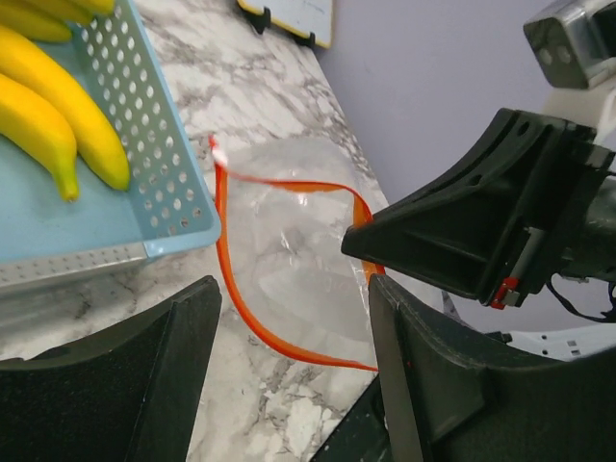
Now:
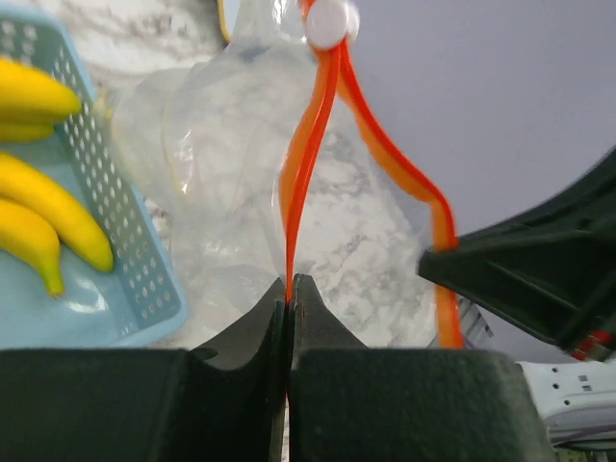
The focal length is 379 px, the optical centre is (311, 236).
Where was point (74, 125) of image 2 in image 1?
[97, 31]
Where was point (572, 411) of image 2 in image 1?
hidden
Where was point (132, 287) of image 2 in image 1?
[147, 208]
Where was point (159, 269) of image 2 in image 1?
[190, 184]
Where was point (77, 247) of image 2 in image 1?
[93, 156]
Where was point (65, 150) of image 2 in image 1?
[80, 61]
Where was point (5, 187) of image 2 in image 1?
[21, 70]
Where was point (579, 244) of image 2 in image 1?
moved
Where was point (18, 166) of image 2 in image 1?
[38, 51]
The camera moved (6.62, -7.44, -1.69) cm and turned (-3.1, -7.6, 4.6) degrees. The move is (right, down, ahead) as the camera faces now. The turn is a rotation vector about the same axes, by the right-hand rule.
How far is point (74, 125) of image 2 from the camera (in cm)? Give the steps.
In image 1: (97, 31)
Lens distortion: small
With the camera's turn undone = (97, 31) rotated by (3.1, 7.6, -4.6) degrees = (138, 34)
Shift in y = 34 - 125 = -91 px
Pixels from centre = 34 - 236 = -202 px
Depth = (focal length * move down - pixels from centre * move ahead) / shift = (379 * (-7.44) - (-202) * (-1.69)) / (-91) = (-2819.76 - 341.38) / (-91) = -3161.14 / (-91) = 34.7 cm
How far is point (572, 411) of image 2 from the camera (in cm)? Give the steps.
In image 1: hidden, so can't triangulate
Depth: about 40.9 cm
